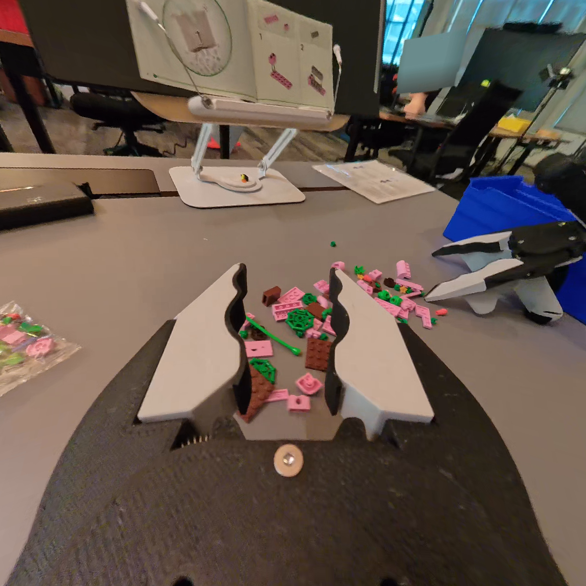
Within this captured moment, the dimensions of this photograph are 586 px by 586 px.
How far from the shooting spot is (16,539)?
0.123 meters

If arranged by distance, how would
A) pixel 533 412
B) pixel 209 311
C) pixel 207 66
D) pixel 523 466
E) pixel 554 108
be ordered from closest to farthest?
pixel 209 311, pixel 523 466, pixel 533 412, pixel 207 66, pixel 554 108

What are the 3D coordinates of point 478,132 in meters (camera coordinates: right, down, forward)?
(1.419, -1.226, 1.879)

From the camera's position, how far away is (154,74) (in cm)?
25.5

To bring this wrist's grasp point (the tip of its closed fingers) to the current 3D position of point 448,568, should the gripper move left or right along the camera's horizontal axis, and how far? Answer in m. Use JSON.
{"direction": "right", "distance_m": 0.024}

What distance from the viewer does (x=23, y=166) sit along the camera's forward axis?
0.378m

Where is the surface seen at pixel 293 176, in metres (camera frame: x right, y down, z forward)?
(0.002, -0.266, 0.561)

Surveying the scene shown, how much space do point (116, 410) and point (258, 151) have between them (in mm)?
3394

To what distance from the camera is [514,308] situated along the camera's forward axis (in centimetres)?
34.2

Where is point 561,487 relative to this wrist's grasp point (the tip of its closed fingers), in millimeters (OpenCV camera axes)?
(202, 161, 33)

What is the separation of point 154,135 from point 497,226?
334.5 cm

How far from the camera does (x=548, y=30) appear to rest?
3.931 metres

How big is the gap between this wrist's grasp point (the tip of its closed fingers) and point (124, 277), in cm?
20.5

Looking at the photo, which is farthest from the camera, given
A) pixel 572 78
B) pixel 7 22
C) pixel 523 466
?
pixel 572 78

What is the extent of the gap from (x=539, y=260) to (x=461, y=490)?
31.9cm

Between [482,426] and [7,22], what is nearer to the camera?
[482,426]

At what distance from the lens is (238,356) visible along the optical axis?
3.07 inches

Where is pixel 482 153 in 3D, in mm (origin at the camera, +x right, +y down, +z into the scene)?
(2597, -1914, 3371)

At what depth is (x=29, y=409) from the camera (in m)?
0.162

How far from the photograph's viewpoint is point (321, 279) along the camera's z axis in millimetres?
313

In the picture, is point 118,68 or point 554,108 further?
point 554,108

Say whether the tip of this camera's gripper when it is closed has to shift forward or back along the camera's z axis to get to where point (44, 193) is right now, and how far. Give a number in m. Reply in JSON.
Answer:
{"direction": "forward", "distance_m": 0.146}

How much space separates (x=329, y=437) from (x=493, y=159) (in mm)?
5928

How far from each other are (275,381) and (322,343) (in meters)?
0.059

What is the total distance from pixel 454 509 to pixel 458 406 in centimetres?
2.7

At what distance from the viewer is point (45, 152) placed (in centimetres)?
140.2

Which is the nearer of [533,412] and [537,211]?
[533,412]
